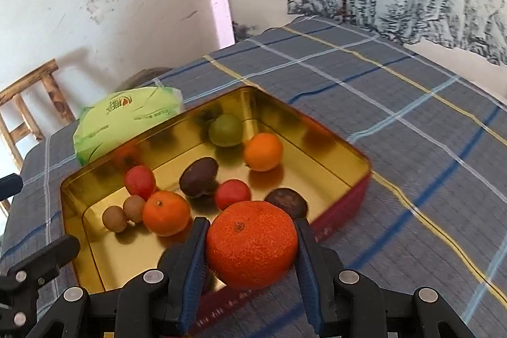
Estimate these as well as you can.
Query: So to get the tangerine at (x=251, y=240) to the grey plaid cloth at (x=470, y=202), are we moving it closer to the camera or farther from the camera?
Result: farther
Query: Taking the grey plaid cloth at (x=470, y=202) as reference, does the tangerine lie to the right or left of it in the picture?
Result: left
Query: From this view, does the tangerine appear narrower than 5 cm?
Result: Yep
